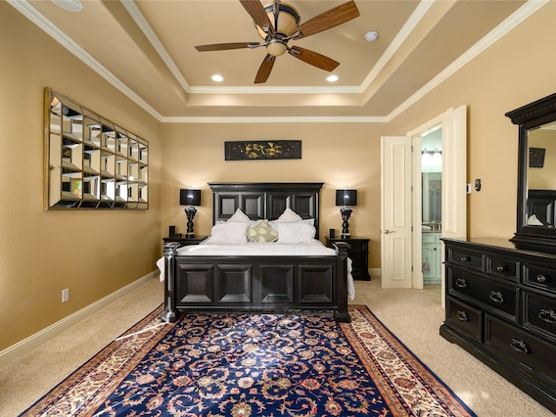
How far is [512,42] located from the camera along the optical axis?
2.42 metres

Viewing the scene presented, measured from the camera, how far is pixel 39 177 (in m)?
2.47

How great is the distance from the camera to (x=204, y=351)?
2.34m

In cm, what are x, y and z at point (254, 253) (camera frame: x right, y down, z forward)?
(-28, 52, 306)

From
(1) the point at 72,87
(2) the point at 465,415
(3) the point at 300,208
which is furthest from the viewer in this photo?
(3) the point at 300,208

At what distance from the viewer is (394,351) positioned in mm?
2348

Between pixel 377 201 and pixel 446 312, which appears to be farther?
pixel 377 201

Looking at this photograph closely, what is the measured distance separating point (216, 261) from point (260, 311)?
782mm

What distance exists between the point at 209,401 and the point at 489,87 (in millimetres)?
3790

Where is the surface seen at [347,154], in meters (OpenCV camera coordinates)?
(1.35, -1.06, 5.06)

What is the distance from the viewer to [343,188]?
5.06 metres

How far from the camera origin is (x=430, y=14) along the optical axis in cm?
255

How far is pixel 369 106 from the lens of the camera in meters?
4.46

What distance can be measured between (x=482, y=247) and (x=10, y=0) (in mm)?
4414

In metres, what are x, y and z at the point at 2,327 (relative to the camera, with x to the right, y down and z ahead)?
(-2.23, 0.96, 2.10)

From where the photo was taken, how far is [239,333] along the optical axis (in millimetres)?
2686

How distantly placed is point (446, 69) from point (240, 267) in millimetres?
3534

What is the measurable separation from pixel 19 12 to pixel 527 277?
4551mm

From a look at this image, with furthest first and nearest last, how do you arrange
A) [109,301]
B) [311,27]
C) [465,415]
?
[109,301]
[311,27]
[465,415]

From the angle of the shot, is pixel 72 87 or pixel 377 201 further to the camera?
pixel 377 201

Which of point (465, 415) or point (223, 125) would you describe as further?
point (223, 125)

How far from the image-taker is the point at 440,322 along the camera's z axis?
2.93 meters

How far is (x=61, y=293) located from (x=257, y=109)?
3.78 metres
